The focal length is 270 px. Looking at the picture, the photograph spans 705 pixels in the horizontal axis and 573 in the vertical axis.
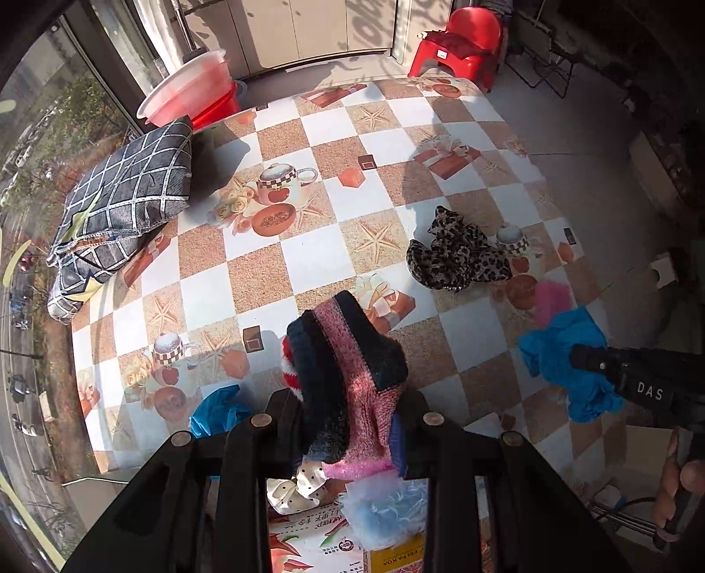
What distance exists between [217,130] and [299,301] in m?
0.303

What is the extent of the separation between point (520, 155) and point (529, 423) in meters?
0.373

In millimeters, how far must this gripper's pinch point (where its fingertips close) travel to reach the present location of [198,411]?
153

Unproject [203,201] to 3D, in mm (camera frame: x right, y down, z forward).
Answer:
(-185, -130, 300)

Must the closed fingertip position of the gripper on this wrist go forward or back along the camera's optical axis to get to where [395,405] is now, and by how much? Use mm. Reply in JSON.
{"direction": "back", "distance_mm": 44}

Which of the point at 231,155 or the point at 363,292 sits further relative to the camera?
the point at 231,155

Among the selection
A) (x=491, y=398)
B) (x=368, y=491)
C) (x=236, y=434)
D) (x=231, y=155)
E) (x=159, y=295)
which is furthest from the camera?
(x=231, y=155)

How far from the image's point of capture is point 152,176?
22.4 centimetres

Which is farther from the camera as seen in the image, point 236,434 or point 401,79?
point 401,79

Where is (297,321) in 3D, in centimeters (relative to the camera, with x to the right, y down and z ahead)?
(-1.8, 0.8, 10.2)

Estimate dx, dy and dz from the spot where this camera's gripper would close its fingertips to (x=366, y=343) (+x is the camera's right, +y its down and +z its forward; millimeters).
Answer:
(8, -20, -37)

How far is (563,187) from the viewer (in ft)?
3.054

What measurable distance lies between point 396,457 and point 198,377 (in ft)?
0.825

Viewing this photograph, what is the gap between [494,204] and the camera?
287mm

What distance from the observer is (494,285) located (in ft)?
0.877

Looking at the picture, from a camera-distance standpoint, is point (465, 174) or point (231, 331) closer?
point (231, 331)

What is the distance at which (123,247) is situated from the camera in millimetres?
251

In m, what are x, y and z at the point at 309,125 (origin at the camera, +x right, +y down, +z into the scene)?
(-0.051, -0.243, 0.316)

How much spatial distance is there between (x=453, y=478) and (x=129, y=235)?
364 millimetres

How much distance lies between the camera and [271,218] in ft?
0.949

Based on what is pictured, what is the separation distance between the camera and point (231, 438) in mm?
67

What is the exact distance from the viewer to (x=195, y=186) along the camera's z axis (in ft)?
1.004

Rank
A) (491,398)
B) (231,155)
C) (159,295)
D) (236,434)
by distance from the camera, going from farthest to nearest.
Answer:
(231,155) → (159,295) → (491,398) → (236,434)

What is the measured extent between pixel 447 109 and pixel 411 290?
307 millimetres

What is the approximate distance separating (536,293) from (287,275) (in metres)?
0.286

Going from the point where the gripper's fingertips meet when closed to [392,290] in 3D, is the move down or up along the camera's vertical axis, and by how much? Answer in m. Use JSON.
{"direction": "up", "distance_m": 0.045}

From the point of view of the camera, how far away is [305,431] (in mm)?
81
